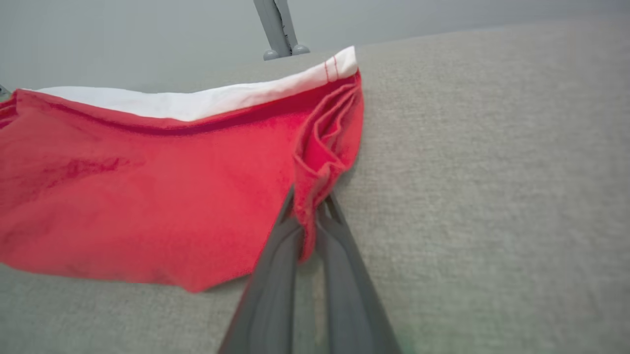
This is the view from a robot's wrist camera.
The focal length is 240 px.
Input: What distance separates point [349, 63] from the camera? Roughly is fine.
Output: about 0.14 metres
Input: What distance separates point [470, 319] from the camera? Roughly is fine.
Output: about 0.08 metres
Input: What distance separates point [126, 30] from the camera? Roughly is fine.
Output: about 0.54 metres
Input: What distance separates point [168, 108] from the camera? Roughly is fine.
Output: about 0.17 metres
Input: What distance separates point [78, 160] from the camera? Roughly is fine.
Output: about 0.16 metres
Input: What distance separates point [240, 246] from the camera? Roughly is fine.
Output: about 0.11 metres
